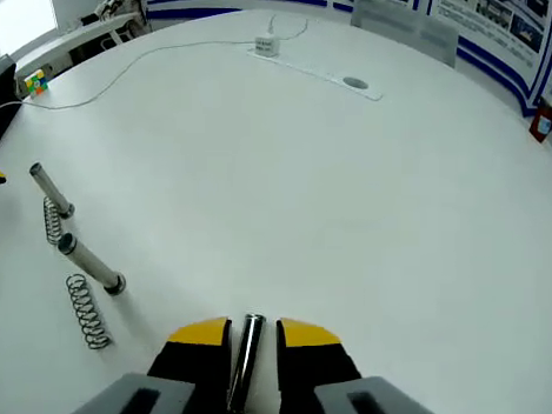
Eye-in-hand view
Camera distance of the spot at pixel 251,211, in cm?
18
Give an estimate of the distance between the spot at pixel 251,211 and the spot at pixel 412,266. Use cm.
12
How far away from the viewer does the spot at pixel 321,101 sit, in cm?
28
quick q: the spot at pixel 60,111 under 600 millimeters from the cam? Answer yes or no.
Yes.
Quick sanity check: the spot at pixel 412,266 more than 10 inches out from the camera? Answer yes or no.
No.
